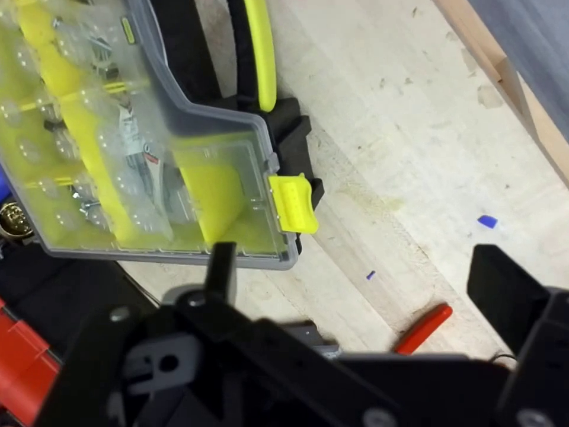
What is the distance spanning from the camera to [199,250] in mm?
406

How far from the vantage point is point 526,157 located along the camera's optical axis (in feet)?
1.216

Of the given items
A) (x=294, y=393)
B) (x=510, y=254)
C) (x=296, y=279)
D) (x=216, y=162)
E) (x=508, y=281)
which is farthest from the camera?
(x=296, y=279)

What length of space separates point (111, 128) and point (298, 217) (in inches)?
7.29

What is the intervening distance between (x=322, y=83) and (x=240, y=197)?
0.131 metres

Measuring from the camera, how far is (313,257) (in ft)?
1.644

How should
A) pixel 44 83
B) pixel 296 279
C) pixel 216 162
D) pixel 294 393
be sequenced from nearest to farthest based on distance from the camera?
pixel 294 393 → pixel 216 162 → pixel 44 83 → pixel 296 279

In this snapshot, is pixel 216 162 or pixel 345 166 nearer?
pixel 216 162

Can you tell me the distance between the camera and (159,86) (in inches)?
13.18

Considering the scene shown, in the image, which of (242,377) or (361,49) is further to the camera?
(361,49)

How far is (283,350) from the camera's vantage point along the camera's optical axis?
8.9cm

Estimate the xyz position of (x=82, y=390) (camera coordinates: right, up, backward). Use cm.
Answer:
(-3.9, -3.4, -8.2)

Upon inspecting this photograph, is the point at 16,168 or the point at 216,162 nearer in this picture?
the point at 216,162

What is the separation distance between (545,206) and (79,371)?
1.328ft

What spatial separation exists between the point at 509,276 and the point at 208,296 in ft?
0.305

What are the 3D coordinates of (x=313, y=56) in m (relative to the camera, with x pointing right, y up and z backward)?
(0.026, 0.140, -0.388)

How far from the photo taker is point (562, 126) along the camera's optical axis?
1.189 metres

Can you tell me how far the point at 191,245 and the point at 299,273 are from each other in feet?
0.523

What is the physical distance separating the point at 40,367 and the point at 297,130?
1.298 ft

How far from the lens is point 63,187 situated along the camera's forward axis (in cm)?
43.2

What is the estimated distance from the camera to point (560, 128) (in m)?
1.194

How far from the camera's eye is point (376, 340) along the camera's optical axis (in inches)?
21.01

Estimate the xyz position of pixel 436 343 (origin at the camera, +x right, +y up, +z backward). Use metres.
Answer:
(0.175, -0.149, -0.506)
